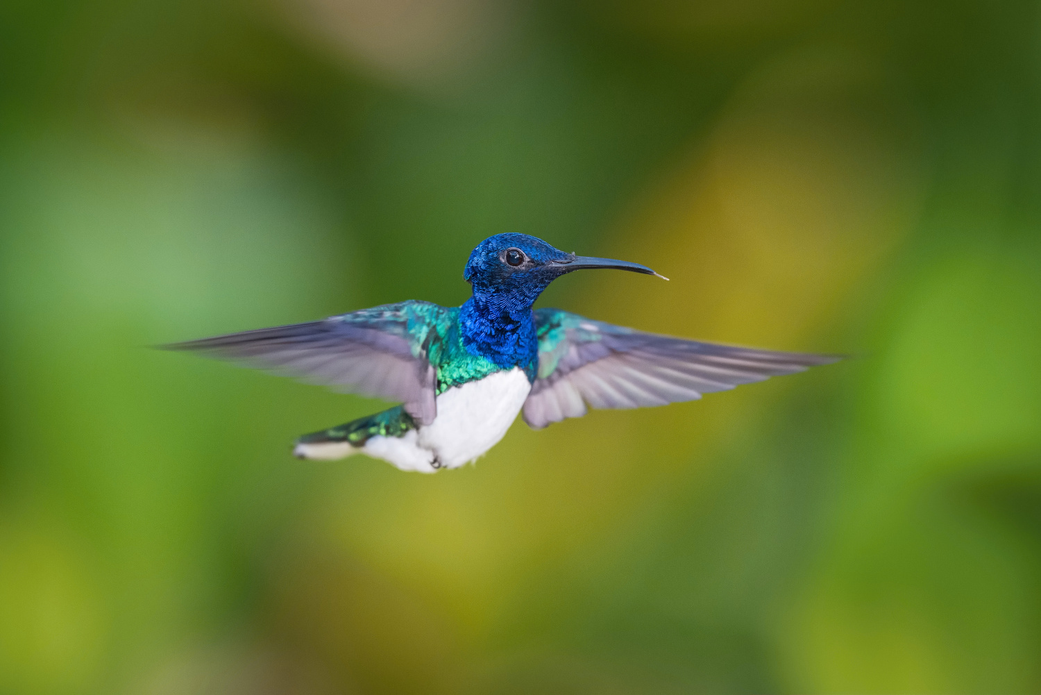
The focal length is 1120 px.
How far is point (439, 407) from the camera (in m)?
0.213
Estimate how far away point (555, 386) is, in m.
0.255
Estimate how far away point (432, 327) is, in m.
0.217
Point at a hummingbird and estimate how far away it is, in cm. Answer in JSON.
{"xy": [486, 364], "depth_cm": 20.7}
